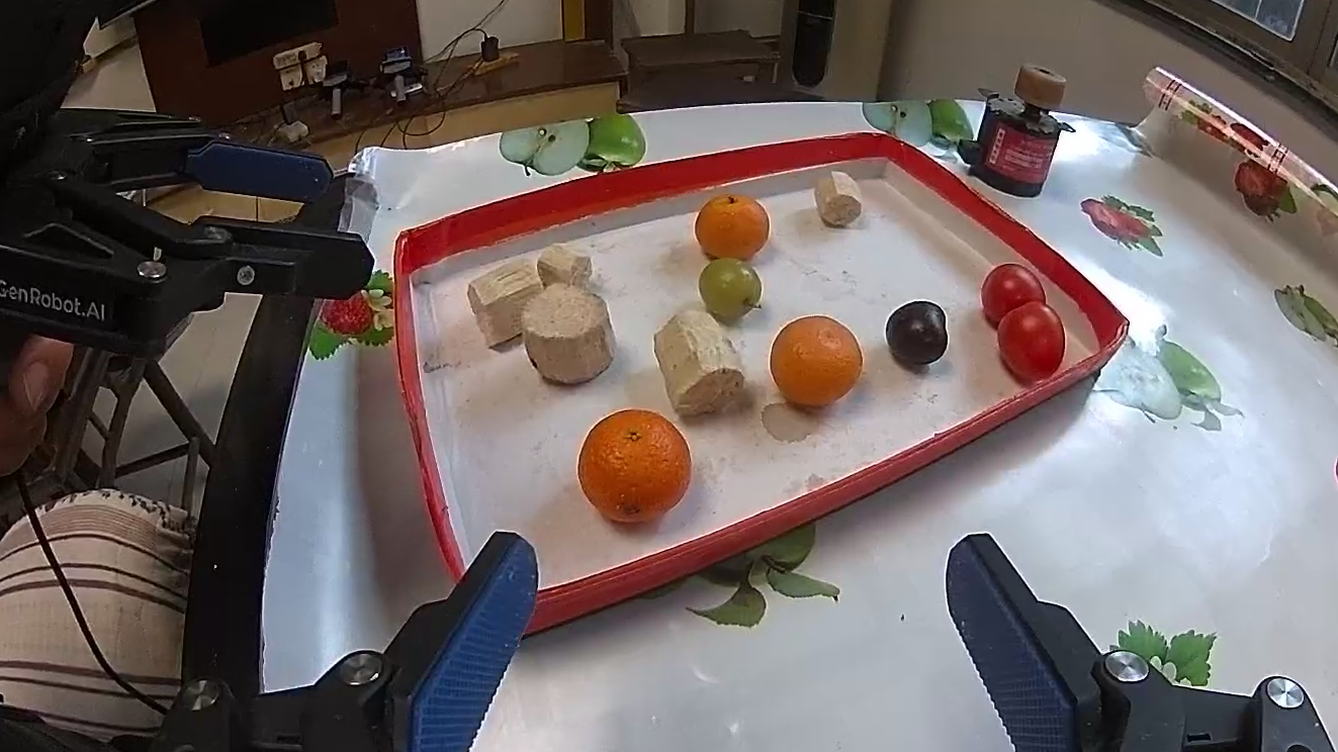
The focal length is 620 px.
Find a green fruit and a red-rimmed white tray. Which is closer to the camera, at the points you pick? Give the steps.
Green fruit: at (730, 286), depth: about 26.1 cm
Red-rimmed white tray: at (495, 433), depth: about 22.1 cm
Compare the depths: 22.1 < 26.1
Answer: red-rimmed white tray
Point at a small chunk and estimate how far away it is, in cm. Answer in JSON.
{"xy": [500, 291], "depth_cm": 24.0}
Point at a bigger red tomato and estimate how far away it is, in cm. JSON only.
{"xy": [1034, 332], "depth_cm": 24.7}
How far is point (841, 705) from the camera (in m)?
0.162
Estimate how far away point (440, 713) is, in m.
0.070
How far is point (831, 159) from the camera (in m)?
0.362
